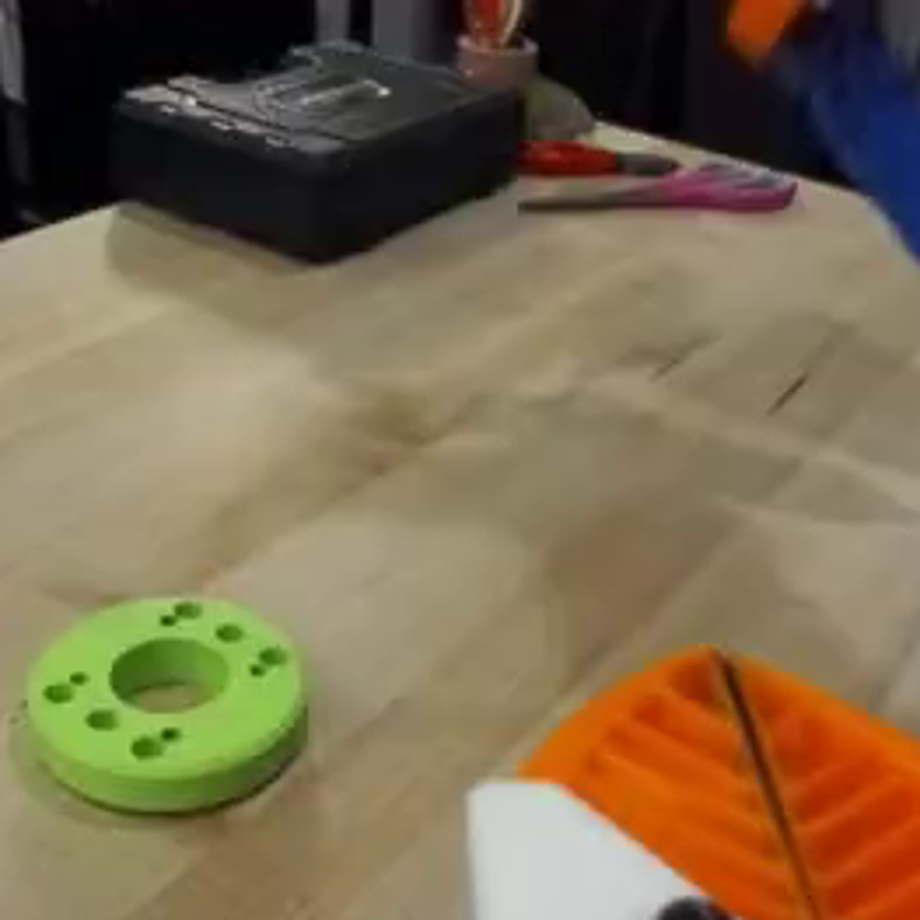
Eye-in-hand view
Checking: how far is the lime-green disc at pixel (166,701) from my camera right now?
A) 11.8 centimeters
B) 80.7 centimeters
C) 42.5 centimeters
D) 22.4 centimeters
C) 42.5 centimeters
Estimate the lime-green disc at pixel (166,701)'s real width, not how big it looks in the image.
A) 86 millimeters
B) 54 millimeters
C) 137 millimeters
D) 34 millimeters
A) 86 millimeters
